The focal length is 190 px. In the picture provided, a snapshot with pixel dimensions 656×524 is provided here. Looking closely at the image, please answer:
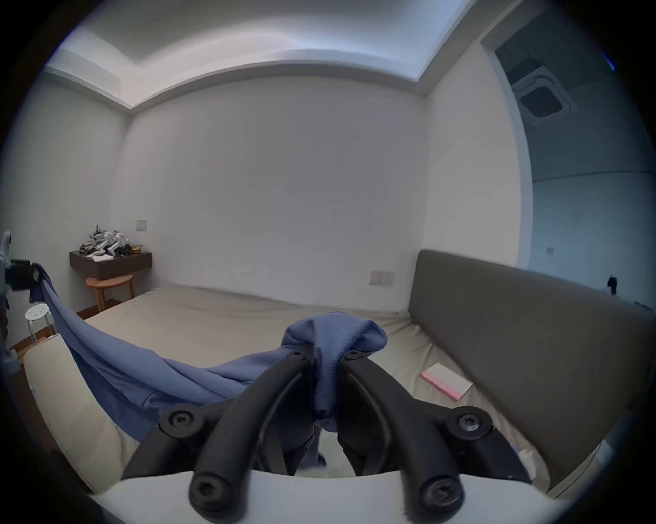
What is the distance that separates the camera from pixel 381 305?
4.641 feet

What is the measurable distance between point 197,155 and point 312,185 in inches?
40.01

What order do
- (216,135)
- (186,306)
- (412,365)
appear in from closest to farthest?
(412,365), (186,306), (216,135)

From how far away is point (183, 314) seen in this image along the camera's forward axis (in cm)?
90.3

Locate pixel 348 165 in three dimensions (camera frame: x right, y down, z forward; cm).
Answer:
(14.5, -68.7, 125.6)

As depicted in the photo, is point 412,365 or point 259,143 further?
point 259,143

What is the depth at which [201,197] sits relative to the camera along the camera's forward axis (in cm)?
124.8

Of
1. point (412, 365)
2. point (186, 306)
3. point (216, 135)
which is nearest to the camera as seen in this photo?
point (412, 365)

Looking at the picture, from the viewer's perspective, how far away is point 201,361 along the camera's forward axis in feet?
1.96

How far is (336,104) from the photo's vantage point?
116.9cm

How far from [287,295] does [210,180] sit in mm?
1073

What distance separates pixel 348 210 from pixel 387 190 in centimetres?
32.4

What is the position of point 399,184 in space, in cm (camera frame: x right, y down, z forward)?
(51.9, -56.8, 128.4)

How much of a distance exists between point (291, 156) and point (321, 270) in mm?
849

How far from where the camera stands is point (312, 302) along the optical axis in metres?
1.39

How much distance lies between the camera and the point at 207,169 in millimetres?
1215

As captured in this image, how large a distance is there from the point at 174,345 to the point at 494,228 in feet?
5.08

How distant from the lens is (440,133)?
1.05m

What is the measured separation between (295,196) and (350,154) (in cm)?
50.1

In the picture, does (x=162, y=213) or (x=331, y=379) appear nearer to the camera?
(x=331, y=379)

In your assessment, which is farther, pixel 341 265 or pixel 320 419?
pixel 341 265

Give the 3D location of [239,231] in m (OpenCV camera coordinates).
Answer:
(-0.641, -0.228, 1.300)

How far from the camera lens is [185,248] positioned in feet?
4.28
